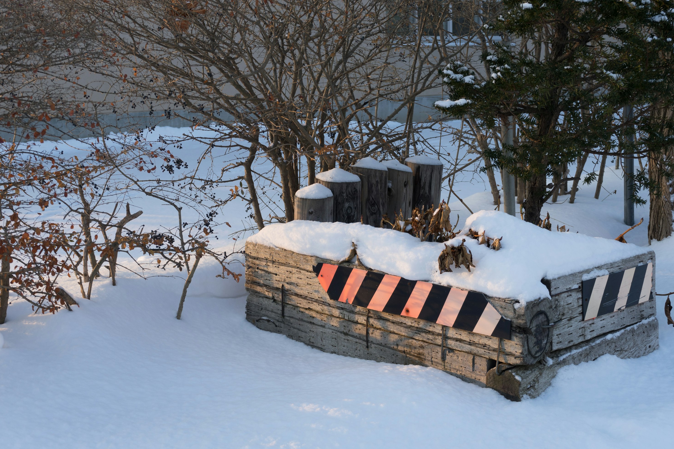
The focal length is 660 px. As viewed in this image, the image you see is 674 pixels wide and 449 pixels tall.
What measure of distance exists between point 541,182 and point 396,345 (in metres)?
1.77

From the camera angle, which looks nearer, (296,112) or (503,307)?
(503,307)

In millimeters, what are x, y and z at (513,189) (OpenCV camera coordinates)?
(1724, -341, 6467)

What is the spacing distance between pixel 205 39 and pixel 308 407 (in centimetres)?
376

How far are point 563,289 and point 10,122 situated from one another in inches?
127

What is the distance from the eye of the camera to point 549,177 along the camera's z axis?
9.81 meters

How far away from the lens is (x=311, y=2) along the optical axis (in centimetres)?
548

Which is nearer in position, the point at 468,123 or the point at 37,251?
the point at 37,251

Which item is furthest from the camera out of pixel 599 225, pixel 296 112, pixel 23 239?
pixel 599 225

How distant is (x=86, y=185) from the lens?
5.99 m

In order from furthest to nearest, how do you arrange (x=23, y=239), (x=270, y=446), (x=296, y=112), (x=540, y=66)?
(x=296, y=112)
(x=540, y=66)
(x=23, y=239)
(x=270, y=446)

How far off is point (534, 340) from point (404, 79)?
4538 millimetres

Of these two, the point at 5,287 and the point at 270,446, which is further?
the point at 5,287

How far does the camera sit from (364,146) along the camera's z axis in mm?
5380

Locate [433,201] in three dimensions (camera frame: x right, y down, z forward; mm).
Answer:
(684, -160, 4693)

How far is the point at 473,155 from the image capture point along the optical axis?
12.8 metres

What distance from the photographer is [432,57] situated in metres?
9.32

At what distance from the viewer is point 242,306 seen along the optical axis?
15.4 ft

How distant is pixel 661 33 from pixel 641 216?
379 cm

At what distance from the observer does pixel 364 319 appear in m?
3.73

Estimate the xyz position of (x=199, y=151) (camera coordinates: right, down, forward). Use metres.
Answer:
(-2.60, -1.38, 12.40)

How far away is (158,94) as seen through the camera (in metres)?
5.65

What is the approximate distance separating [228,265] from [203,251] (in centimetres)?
85
